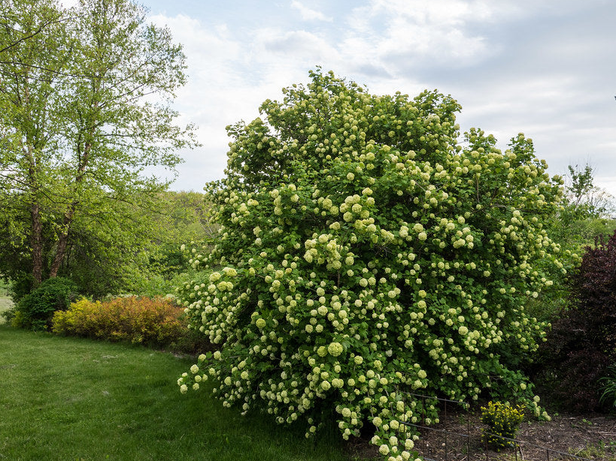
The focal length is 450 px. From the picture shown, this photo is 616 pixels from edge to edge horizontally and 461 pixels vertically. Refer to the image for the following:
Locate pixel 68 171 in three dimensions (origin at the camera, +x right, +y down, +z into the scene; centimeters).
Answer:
(-622, -154, 1141)

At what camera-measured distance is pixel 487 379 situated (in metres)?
4.74

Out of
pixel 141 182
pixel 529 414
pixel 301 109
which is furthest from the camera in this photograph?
pixel 141 182

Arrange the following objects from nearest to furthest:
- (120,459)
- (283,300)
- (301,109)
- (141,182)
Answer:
(283,300), (120,459), (301,109), (141,182)

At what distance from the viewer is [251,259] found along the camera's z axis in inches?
144

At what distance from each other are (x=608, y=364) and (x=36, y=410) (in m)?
6.56

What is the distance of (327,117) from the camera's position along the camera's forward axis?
6332 millimetres

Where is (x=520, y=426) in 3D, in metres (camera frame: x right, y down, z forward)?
(2.09, 1.93, 4.48)

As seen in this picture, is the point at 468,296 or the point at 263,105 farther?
the point at 263,105

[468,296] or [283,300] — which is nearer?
[283,300]

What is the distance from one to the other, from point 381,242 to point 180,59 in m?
12.8

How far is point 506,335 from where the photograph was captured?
4728mm

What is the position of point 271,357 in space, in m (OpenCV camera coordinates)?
(-0.34, 1.15, 4.06)

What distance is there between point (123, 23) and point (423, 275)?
13.7m

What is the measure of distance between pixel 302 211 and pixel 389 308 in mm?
1207

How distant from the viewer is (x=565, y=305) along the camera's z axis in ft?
18.7

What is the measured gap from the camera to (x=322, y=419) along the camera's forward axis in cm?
436

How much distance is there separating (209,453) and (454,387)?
2.47m

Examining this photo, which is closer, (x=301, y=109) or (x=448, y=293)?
(x=448, y=293)

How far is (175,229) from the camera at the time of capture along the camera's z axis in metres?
14.4

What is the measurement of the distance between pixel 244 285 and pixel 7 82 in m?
10.9

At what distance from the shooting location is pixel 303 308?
11.6 ft

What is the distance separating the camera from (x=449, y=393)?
4506 mm
